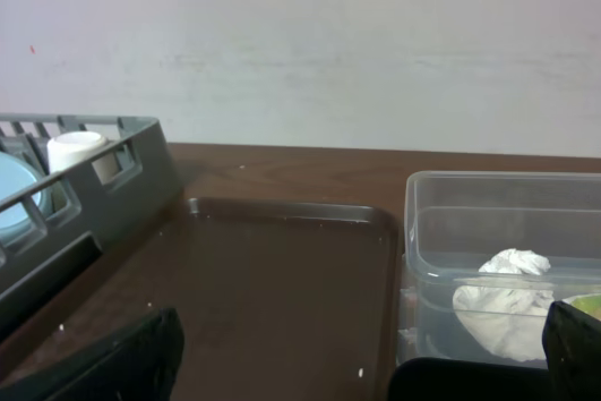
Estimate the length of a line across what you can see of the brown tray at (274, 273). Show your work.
Real span: about 30.6 cm
Edge pixels: (50, 303), (396, 303)
Apparent span = 396 - 50 = 346 px
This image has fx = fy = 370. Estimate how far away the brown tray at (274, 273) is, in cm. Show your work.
Depth = focal length * real span / apparent span = 370 * 30.6 / 346 = 32.7 cm
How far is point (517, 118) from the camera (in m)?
0.56
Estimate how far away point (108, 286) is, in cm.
34.5
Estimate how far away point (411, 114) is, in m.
0.58
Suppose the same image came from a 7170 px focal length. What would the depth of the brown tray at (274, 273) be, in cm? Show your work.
Depth = focal length * real span / apparent span = 7170 * 30.6 / 346 = 634.1 cm
